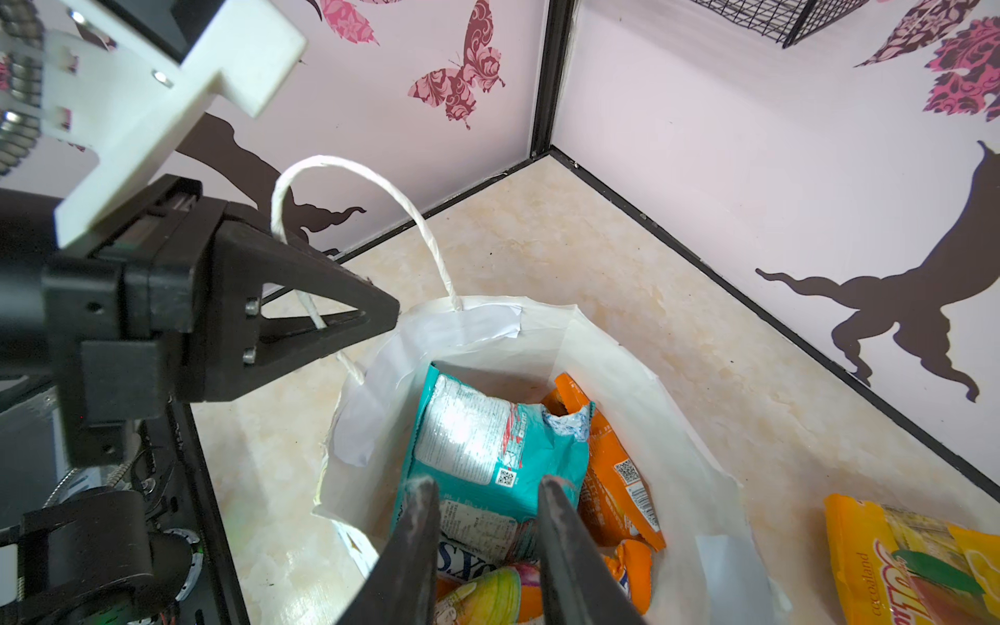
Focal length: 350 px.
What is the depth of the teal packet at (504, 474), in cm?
24.7
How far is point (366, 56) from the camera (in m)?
0.46
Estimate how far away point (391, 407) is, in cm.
22.8
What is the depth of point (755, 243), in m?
0.52
